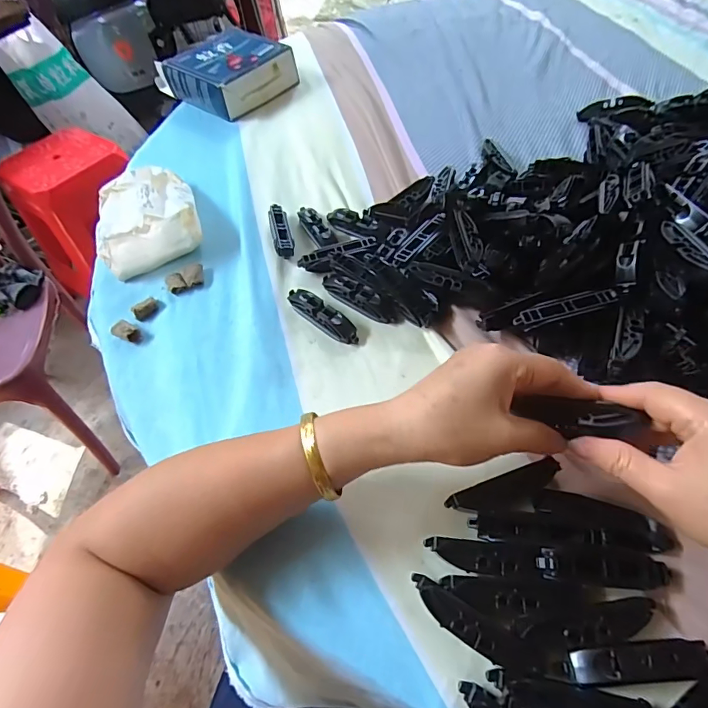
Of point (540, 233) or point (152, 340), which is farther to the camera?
point (152, 340)

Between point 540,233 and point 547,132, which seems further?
point 547,132

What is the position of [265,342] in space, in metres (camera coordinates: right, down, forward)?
(-0.079, -0.010, 0.402)

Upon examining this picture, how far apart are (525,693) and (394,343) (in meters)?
0.250

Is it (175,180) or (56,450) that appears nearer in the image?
(175,180)

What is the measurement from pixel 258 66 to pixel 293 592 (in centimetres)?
66.4

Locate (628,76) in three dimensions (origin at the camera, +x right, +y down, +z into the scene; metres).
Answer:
(0.388, -0.393, 0.637)

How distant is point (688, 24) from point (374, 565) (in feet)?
3.188

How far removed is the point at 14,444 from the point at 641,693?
1701 millimetres

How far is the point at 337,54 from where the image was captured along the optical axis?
2.385 ft

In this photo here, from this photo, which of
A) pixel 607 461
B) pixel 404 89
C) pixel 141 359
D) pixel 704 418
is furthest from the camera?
pixel 404 89

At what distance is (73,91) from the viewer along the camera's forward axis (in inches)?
73.03

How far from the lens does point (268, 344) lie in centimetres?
40.1

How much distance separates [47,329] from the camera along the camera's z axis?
1072 millimetres

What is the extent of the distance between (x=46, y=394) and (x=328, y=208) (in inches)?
34.90

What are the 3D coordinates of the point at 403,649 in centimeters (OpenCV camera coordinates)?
(2.9, 17.4, 26.7)

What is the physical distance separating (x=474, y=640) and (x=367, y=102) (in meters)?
0.641

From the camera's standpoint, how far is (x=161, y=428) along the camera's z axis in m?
0.368

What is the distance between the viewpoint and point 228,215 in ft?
1.682

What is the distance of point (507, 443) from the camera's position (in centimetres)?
24.7

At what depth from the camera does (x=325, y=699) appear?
12.87 inches

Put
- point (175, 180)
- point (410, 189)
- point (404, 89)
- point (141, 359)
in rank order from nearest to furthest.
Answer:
point (141, 359), point (410, 189), point (175, 180), point (404, 89)

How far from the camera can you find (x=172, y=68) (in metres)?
0.659
